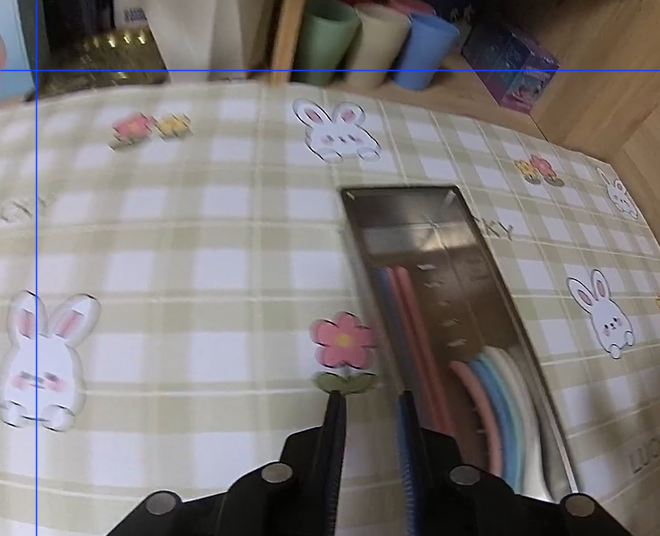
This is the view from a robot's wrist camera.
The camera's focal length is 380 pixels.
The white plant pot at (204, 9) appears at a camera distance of 30.1 centimeters.
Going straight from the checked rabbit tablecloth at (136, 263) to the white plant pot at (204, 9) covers 25.9 centimeters.
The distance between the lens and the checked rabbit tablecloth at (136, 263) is 24.1 centimeters.
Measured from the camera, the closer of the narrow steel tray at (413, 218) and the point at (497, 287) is the point at (497, 287).
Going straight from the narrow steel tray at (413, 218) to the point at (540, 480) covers 21.2 centimeters.
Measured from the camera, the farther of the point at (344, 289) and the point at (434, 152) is the point at (434, 152).
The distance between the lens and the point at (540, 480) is 17.7 centimeters.
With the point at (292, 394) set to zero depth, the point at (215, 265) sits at 3.7 centimeters.
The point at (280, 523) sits 6.3 centimeters from the camera.
